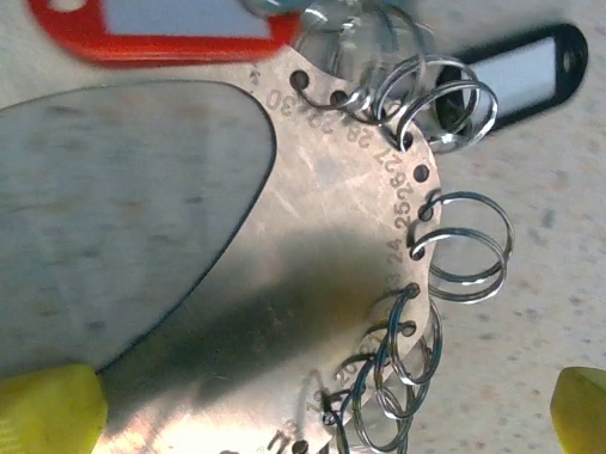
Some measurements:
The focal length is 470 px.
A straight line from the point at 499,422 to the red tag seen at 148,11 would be 14 cm long.
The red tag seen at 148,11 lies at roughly 9 cm from the camera.
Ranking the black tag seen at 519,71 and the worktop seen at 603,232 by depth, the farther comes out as the worktop.
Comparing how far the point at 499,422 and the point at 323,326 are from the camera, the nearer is the point at 323,326.
